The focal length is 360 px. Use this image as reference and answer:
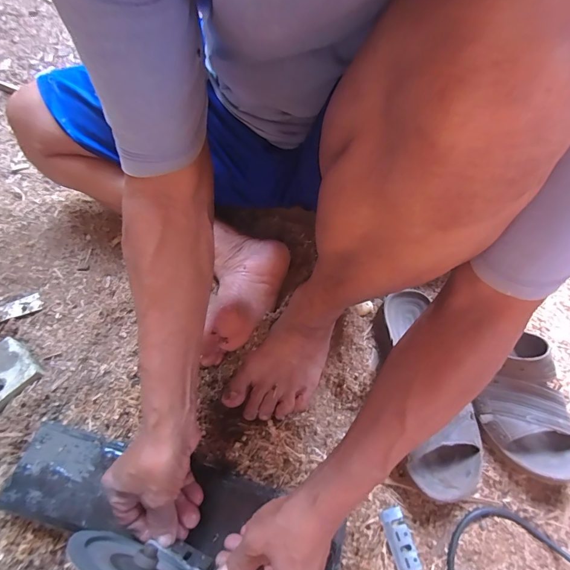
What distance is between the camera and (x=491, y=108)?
0.515 feet

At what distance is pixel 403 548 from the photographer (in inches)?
15.77

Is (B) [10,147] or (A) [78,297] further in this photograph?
(B) [10,147]

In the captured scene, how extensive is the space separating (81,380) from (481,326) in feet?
1.635

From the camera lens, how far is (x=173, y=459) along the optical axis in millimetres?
326

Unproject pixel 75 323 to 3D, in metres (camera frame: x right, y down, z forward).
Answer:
(-0.317, 0.060, 0.540)

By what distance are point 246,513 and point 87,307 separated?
1.249 feet

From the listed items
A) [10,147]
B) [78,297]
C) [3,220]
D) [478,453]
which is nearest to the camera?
[478,453]

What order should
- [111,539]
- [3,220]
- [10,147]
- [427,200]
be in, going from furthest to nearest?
[10,147] → [3,220] → [111,539] → [427,200]

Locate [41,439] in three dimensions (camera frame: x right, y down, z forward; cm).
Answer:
(-28.9, 18.4, 41.9)

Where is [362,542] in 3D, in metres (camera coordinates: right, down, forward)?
(0.090, 0.298, 0.401)

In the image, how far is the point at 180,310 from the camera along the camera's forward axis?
34.5cm

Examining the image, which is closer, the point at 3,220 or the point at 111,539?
the point at 111,539

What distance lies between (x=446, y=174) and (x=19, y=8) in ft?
4.152

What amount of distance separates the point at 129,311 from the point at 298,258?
28.0cm

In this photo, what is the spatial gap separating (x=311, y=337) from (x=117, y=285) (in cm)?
32.1

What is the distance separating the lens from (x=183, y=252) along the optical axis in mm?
340

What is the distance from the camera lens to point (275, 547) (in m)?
0.298

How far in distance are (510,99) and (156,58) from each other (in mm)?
207

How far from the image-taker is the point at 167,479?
0.321m

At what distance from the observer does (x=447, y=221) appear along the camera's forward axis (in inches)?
7.89

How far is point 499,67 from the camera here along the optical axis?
0.496 ft

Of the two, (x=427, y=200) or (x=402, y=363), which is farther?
(x=402, y=363)
